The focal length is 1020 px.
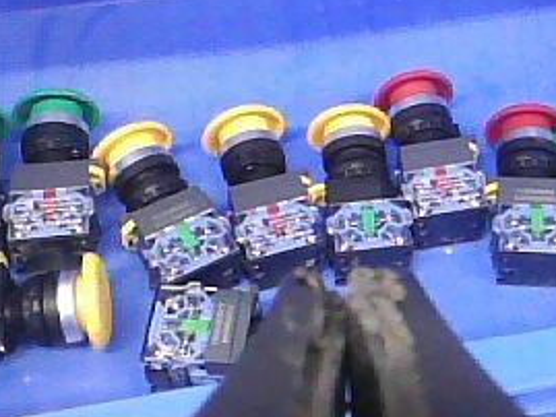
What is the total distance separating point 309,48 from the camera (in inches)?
20.30

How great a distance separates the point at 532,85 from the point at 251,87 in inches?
5.51

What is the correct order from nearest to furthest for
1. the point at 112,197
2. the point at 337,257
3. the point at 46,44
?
the point at 337,257 < the point at 112,197 < the point at 46,44

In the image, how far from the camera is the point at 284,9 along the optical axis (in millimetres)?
530

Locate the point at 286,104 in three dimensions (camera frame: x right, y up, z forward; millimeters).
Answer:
(4, 51, 495)

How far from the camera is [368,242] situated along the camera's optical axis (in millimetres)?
420

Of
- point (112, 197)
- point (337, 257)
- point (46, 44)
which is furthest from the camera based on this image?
point (46, 44)

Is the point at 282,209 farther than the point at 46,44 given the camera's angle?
No

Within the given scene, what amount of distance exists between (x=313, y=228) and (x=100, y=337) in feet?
0.31

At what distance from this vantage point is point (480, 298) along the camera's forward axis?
1.422 feet

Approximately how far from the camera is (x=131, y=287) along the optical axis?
435mm

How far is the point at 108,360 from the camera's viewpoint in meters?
0.42

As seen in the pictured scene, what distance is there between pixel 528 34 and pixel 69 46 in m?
0.23

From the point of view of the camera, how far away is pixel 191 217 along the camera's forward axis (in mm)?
422

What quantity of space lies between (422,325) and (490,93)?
0.41 meters

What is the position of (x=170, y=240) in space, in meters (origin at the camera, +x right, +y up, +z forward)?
(-0.043, -0.013, 0.418)

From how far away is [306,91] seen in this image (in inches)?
19.66

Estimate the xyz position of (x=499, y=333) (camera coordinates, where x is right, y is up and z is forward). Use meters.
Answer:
(0.092, -0.052, 0.424)

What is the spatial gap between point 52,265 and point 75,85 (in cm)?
11.1

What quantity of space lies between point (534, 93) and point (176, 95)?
176 mm

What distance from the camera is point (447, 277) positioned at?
440 millimetres

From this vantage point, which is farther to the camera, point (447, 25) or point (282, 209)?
point (447, 25)

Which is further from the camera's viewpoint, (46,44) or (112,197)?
(46,44)
